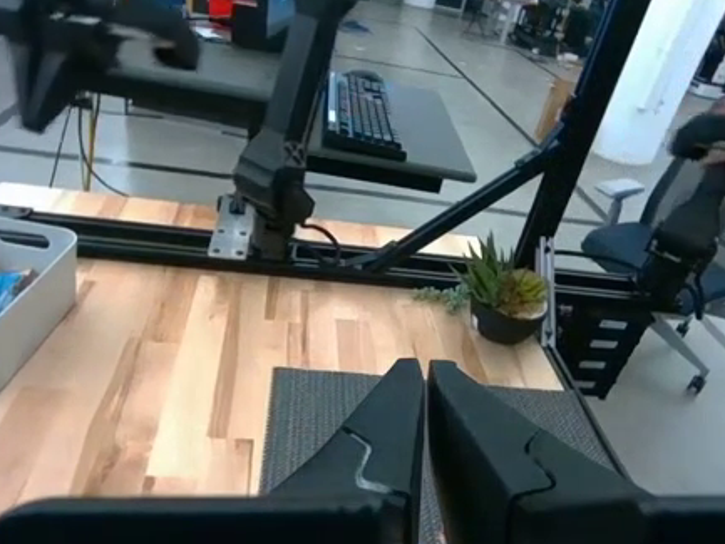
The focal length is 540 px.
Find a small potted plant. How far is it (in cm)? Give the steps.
Location: (506, 288)
Edges: (466, 267), (538, 327)
Size in pixels = √((538 - 466)² + (327 - 267)²) = 94 px
True size ≈ 11.7 cm
Depth = focal length × true size / size in pixels = 540 × 11.7 / 94 = 67.2 cm
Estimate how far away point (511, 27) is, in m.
5.339
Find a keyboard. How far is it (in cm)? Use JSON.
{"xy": [360, 133], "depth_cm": 102.7}
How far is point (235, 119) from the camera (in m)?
0.962
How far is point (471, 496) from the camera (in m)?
0.073
